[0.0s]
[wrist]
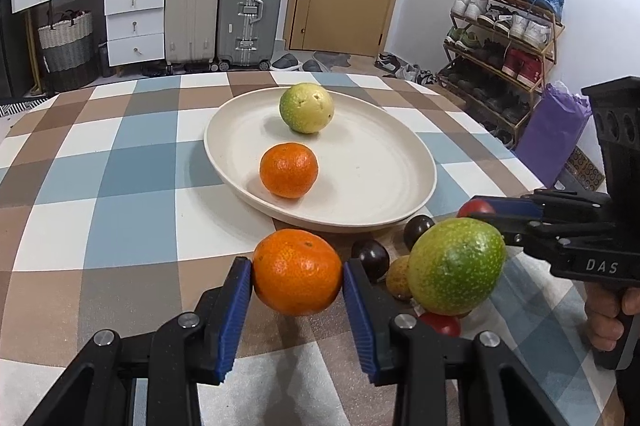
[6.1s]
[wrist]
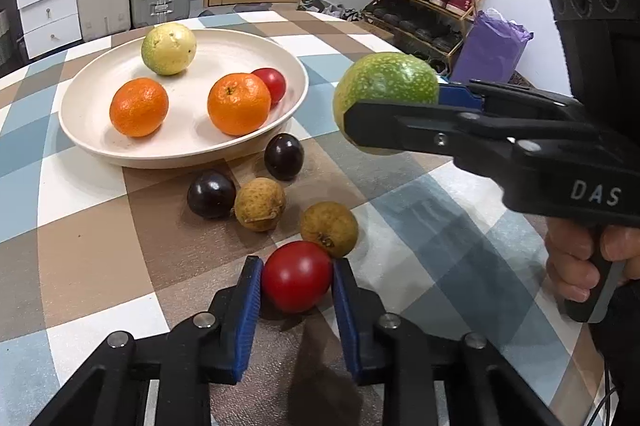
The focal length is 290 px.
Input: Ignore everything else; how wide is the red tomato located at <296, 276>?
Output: In reality, the red tomato located at <296, 276> is 33mm wide.
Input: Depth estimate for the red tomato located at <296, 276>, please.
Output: From the viewpoint of this photo, the red tomato located at <296, 276> is 113mm away.
